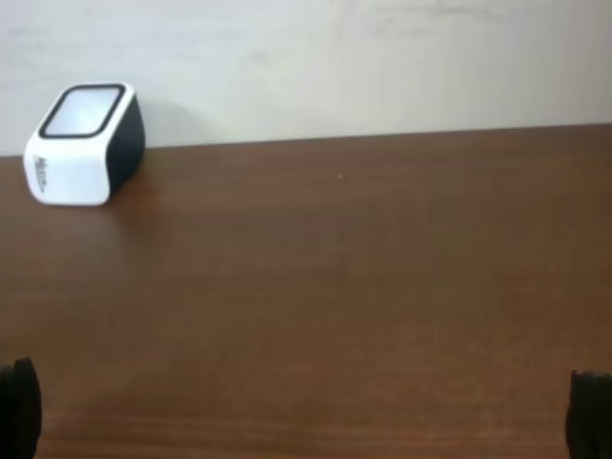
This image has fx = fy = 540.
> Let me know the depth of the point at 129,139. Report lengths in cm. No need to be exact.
55 centimetres.
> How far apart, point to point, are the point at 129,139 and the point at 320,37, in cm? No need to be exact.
23 centimetres.
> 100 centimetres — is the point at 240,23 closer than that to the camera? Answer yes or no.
Yes.
